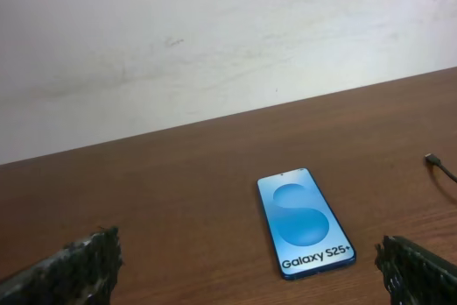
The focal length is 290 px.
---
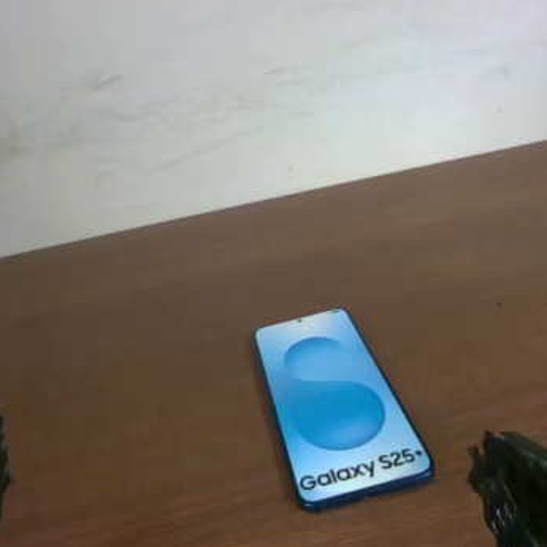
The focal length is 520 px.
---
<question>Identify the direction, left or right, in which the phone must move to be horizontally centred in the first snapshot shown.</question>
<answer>left</answer>
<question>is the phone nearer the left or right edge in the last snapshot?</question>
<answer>right</answer>
